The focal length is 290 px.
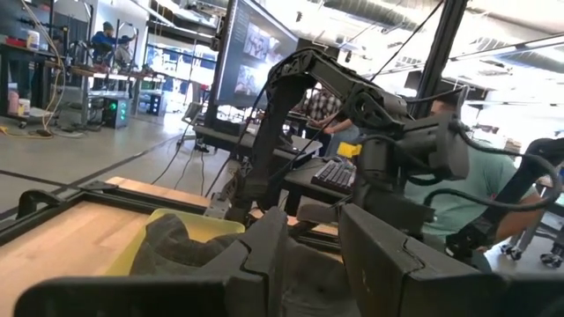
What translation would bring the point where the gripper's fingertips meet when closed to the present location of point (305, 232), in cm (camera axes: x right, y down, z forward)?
(4.3, 16.3, 61.6)

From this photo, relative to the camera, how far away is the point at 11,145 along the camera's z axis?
3011 mm

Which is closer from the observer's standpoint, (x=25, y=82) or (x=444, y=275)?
(x=444, y=275)

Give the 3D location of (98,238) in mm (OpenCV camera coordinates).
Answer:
(-360, 149, 548)

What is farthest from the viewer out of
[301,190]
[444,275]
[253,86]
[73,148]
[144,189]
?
[73,148]

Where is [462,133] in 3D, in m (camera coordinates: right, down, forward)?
(0.203, -0.032, 0.324)

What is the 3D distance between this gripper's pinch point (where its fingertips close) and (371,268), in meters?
0.037

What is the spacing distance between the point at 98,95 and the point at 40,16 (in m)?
1.153

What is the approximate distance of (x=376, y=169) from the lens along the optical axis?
0.354 m

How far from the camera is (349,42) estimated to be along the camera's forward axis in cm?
521.3

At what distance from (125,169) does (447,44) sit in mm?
3348

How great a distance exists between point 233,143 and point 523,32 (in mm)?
4617

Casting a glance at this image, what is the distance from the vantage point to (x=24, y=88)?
3.671 metres

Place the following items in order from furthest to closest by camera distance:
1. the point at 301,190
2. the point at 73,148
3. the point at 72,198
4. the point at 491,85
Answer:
the point at 491,85
the point at 73,148
the point at 301,190
the point at 72,198

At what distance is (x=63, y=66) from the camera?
379.3 centimetres

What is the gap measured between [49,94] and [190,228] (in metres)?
4.584

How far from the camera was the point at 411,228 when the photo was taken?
31.1 centimetres

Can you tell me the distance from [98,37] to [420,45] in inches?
201.34

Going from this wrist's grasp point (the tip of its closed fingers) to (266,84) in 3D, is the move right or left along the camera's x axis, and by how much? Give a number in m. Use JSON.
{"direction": "left", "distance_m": 0.047}

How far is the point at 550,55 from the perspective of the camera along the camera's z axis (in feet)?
13.053

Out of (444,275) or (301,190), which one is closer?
(444,275)

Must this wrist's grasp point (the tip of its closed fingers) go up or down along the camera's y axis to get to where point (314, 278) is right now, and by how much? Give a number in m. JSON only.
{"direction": "down", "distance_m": 0.210}

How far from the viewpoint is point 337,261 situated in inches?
23.08

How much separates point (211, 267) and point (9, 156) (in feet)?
12.484

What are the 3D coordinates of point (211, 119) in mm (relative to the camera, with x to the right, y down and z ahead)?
(-296, -170, 1153)

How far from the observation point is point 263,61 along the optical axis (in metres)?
1.313
